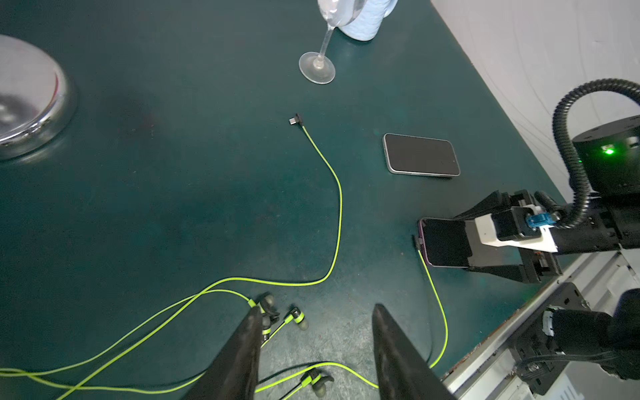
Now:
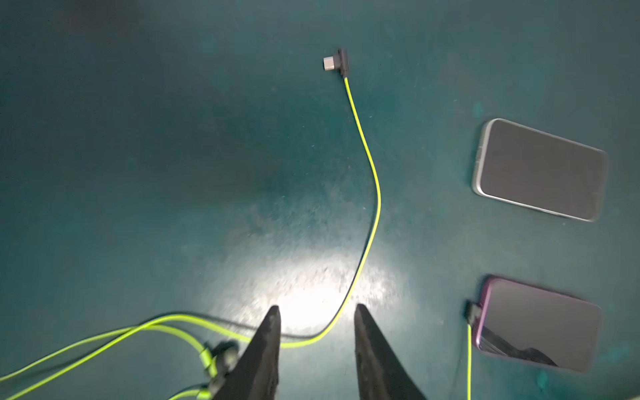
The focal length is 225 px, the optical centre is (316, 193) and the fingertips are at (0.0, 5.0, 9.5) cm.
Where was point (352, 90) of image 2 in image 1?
[308, 131]
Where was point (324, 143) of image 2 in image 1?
[299, 159]
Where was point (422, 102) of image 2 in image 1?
[346, 132]
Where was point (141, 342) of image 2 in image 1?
[205, 302]
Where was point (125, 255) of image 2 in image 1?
[189, 243]
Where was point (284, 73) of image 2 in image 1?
[269, 128]
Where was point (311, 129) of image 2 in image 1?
[290, 153]
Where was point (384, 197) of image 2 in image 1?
[341, 183]
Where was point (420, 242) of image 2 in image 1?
[370, 205]
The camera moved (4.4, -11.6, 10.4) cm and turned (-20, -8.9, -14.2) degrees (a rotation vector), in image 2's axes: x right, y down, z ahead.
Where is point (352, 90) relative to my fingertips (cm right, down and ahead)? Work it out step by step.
In image 1: (308, 131)
Lens distortion: small
Without the rotation = (308, 131) rotated by (20, 8.9, 14.2) degrees = (375, 37)
Shift in y = 37 - 90 = -53 px
Pixels from centre = 37 - 193 = -156 px
Depth = (focal length * move down - pixels from centre * move ahead) / shift = (225 * (-11.6) - (-156) * 10.4) / (-53) = (-2610 - (-1622.4)) / (-53) = -987.6 / (-53) = 18.6 cm
Right of the camera: about 3.0 cm
Down from the camera: about -8.0 cm
Offset = (right, down, depth) - fingertips = (3.0, -8.0, 18.6) - (0.0, 5.0, 9.5) = (3.0, -13.0, 9.1) cm
Between the fingers? no
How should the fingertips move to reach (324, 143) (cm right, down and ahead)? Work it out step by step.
In image 1: (299, 159)
Lens distortion: small
Without the rotation = (299, 159) rotated by (20, 8.9, 14.2) degrees = (355, 72)
Shift in y = 72 - 143 = -71 px
Pixels from centre = 72 - 193 = -121 px
Depth = (focal length * move down - pixels from centre * move ahead) / shift = (225 * (-11.6) - (-121) * 10.4) / (-71) = (-2610 - (-1258.4)) / (-71) = -1351.6 / (-71) = 19.0 cm
Right of the camera: about 0.7 cm
Down from the camera: about -4.0 cm
Offset = (right, down, depth) - fingertips = (0.7, -4.0, 19.0) - (0.0, 5.0, 9.5) = (0.7, -9.0, 9.5) cm
Between the fingers? no
